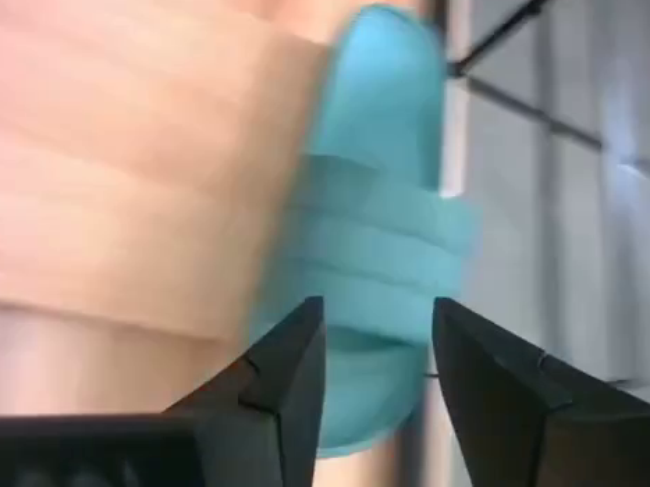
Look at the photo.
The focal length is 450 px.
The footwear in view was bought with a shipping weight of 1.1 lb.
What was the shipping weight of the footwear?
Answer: 1.1 lb
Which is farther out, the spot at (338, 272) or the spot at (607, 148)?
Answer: the spot at (607, 148)
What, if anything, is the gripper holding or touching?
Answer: The gripper's fingers are apart on either side of one end of the footwear, but it isn't clear whether they touch it.
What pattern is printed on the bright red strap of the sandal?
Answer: The sandal's strap is not red; it is teal.
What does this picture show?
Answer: A blurry view past two dark gripper fingers shows a teal slip-on sandal on a light wood-look surface, beside thin dark bars and a grey area.
